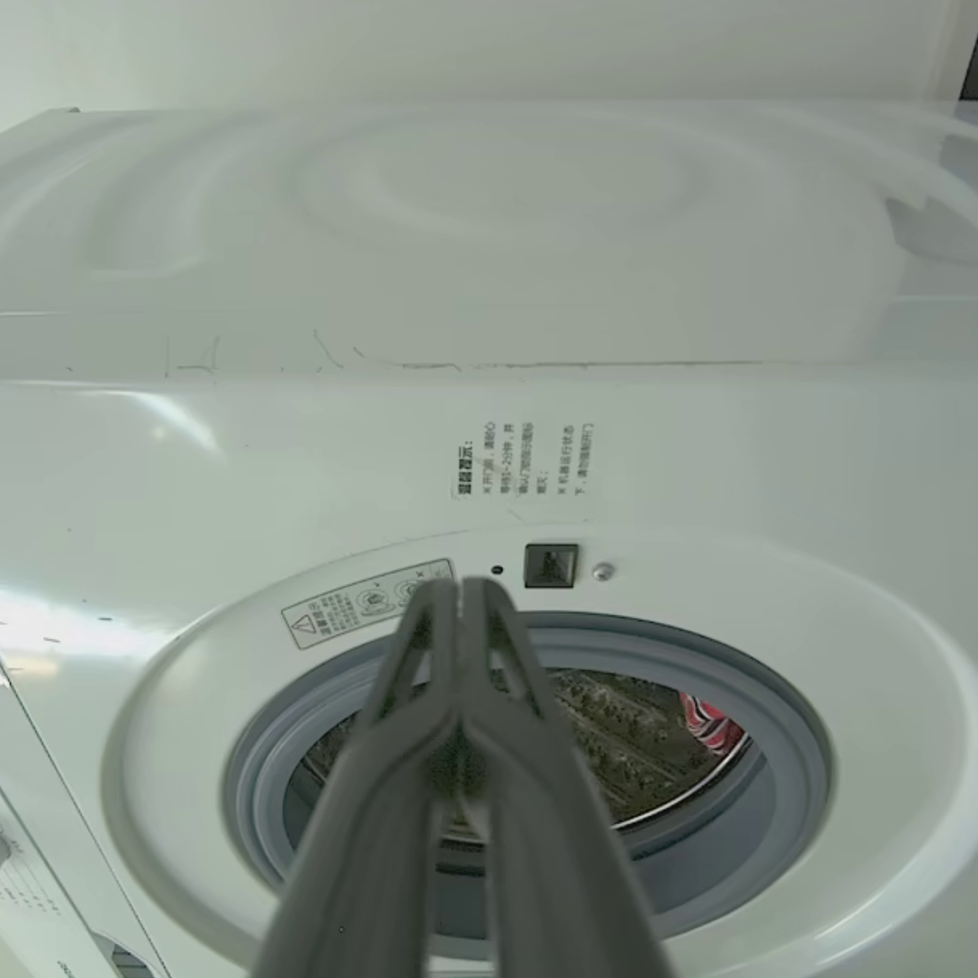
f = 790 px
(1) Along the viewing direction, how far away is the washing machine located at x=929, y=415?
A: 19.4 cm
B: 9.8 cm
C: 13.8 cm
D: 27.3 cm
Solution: D: 27.3 cm
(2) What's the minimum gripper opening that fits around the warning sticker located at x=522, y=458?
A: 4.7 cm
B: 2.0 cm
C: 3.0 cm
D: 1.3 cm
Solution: C: 3.0 cm
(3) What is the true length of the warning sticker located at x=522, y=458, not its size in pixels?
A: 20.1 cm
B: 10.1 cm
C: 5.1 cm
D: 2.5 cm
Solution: C: 5.1 cm
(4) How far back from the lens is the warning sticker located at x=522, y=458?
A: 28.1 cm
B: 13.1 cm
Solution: A: 28.1 cm
